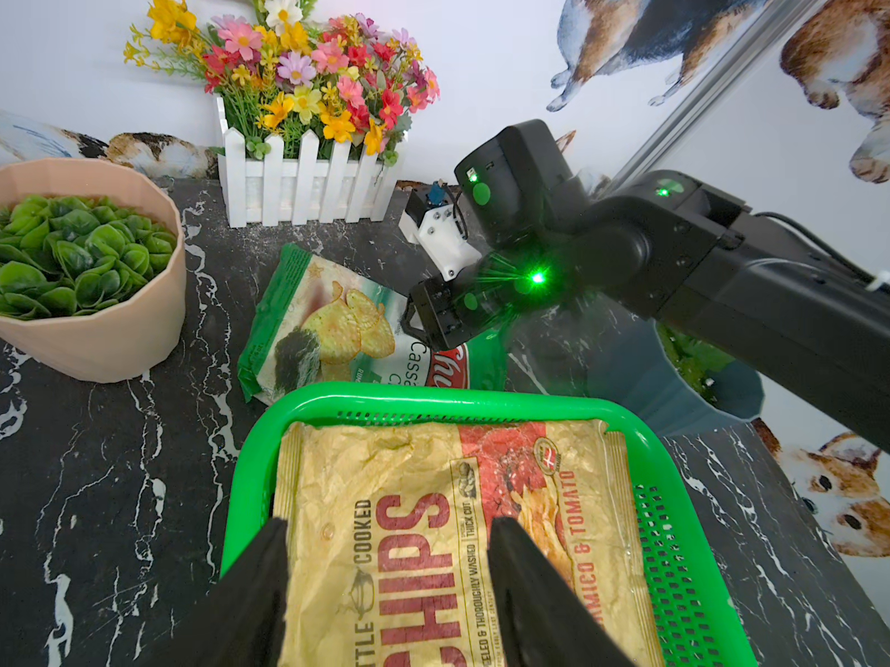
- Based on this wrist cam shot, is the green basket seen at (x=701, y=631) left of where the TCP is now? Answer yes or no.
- No.
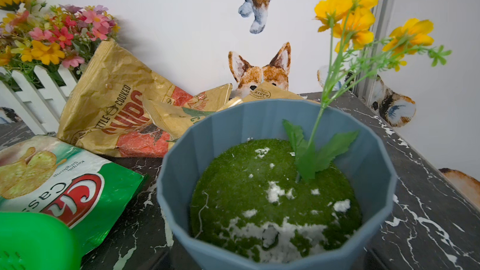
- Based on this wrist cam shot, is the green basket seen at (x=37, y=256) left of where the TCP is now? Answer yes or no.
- Yes.
